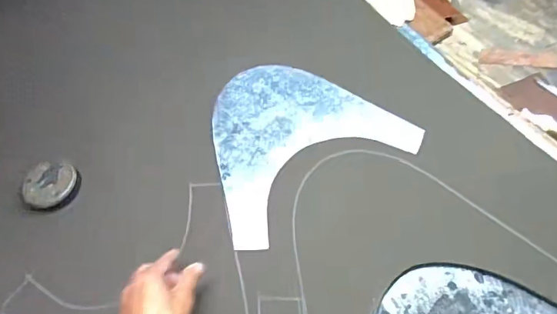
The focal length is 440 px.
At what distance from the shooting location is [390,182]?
586mm

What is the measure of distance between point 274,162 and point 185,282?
0.734 feet

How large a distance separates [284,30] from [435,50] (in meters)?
0.27

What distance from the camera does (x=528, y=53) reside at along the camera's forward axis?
0.72 m

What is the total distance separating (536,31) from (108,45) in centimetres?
72.1

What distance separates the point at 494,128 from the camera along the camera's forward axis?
2.069 feet

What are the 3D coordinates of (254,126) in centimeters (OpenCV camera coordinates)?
(-3.7, -4.6, 66.9)

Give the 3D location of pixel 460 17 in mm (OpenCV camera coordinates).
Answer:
(321, -246, 775)

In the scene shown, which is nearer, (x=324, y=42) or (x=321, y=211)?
(x=321, y=211)

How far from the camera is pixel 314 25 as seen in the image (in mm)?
786

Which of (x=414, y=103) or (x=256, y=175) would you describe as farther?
(x=414, y=103)

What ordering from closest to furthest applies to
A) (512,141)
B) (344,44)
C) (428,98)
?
(512,141), (428,98), (344,44)

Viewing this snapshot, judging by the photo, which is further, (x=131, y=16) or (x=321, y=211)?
(x=131, y=16)

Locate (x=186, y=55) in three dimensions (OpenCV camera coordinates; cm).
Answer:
(-16.3, -18.0, 78.1)

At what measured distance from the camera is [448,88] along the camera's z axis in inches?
26.15

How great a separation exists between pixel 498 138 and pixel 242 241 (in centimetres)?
39.1

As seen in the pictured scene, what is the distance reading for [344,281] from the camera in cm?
52.6

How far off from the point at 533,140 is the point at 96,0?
27.22 inches

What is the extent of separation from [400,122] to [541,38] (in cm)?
31.9

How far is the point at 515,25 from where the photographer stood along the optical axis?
0.76 meters

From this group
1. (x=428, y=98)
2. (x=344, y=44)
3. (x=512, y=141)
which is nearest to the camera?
(x=512, y=141)

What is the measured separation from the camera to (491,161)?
64.0 centimetres

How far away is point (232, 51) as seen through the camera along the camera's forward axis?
799 mm
